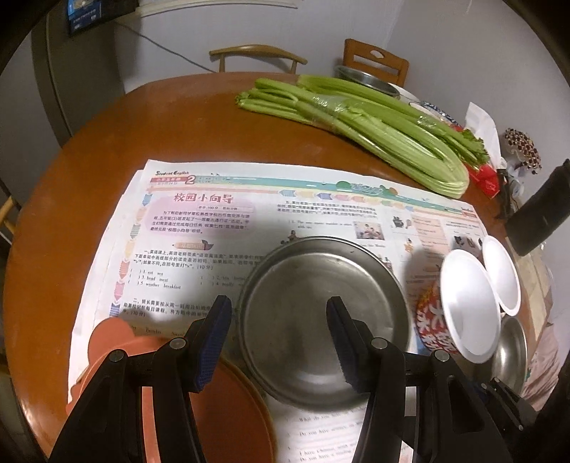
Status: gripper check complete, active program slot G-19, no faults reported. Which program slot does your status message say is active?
The active program slot is G-19.
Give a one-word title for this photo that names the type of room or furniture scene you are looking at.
Tabletop
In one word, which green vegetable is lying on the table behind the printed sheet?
Celery
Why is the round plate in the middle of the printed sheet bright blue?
The round plate in the middle of the sheet is grey, not bright blue.
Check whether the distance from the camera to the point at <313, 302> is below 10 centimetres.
No
